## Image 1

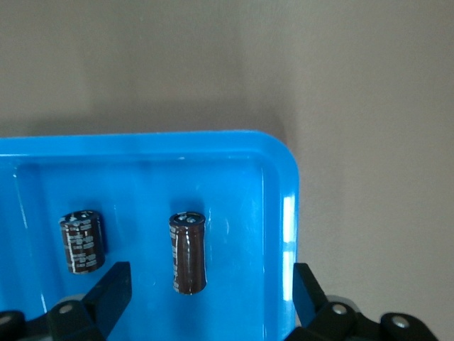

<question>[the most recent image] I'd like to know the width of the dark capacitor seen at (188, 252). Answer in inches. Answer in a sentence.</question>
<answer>My estimate is 1.0 in.</answer>
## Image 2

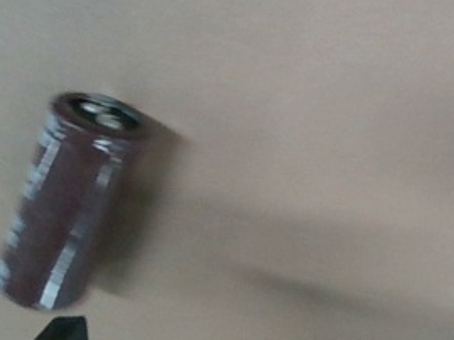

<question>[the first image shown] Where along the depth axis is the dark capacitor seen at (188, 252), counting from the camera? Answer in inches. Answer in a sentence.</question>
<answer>That's 8.2 in.</answer>
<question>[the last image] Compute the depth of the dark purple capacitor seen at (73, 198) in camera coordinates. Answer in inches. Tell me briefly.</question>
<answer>7.3 in from the camera.</answer>
